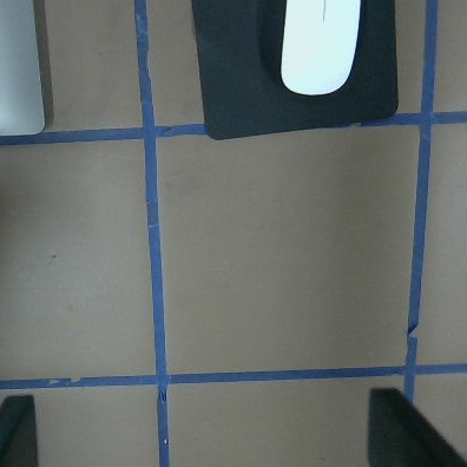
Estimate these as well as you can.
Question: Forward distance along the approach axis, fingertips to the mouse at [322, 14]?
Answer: 294 millimeters

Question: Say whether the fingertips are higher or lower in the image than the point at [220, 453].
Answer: higher

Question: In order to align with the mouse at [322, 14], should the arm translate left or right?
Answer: right

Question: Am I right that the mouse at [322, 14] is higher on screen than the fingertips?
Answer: yes

